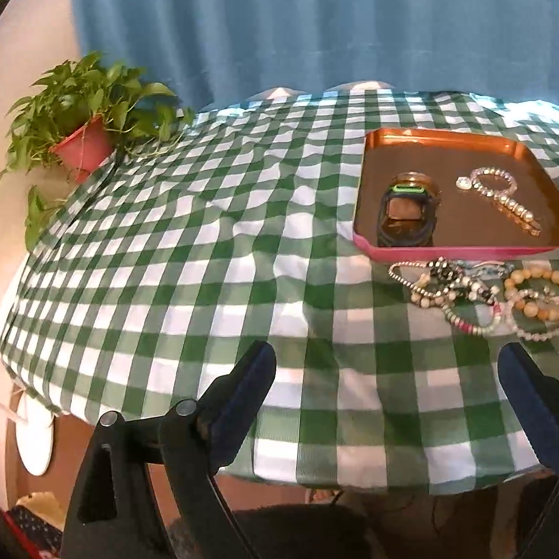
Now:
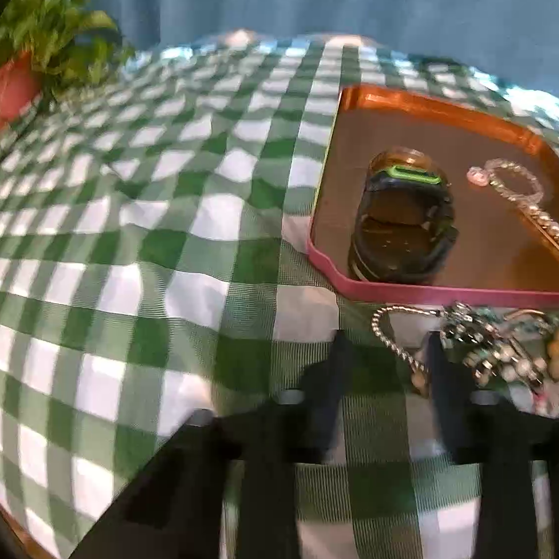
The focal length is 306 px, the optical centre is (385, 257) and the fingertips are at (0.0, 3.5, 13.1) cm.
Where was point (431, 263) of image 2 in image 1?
[420, 235]
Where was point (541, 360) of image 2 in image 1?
[496, 288]
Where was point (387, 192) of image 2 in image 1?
[395, 201]
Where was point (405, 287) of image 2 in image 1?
[408, 250]
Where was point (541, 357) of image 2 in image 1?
[496, 287]
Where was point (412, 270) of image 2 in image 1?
[410, 240]
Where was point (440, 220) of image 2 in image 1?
[427, 214]
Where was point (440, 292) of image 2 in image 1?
[429, 251]
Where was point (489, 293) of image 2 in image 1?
[462, 250]
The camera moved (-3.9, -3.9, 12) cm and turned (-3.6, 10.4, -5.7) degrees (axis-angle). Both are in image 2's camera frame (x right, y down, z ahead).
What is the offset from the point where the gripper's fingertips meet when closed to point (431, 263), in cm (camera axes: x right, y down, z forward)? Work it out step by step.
Same point in image 1: (420, 235)
Lens distortion: small
With the camera's turn undone = (420, 235) rotated by (3.6, -10.4, 5.7) degrees = (367, 217)
Parallax in x = 367 - 431 = -64 px
Pixels from centre = 367 - 385 = -18 px
Depth = (focal length * move right - pixels from centre * move ahead) / parallax = (306 * (-3.9) - (-18) * 12) / (-64) = (-1193.4 - (-216)) / (-64) = -977.4 / (-64) = 15.3 cm
Right of the camera = (x - centre x) * depth / focal length = (431 - 385) * 15.3 / 306 = 2.3 cm
Down from the camera = (y - centre y) * depth / focal length = (263 - 257) * 15.3 / 306 = 0.3 cm
From the fingertips = (right, down, depth) - fingertips = (2.3, 0.3, 15.3) - (0.0, 3.5, 13.1) = (2.3, -3.2, 2.2) cm
Would the fingertips close on that exact spot? no
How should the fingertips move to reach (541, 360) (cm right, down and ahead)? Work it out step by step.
Same point in image 1: (496, 288)
Lens distortion: too large to triangulate
Depth by eye: about 14.4 cm
Right of the camera: about 8.5 cm
Down from the camera: about 5.6 cm
From the fingertips = (right, down, depth) - fingertips = (8.5, 5.6, 14.4) - (0.0, 3.5, 13.1) = (8.5, 2.1, 1.3) cm
Would the fingertips close on that exact spot? no
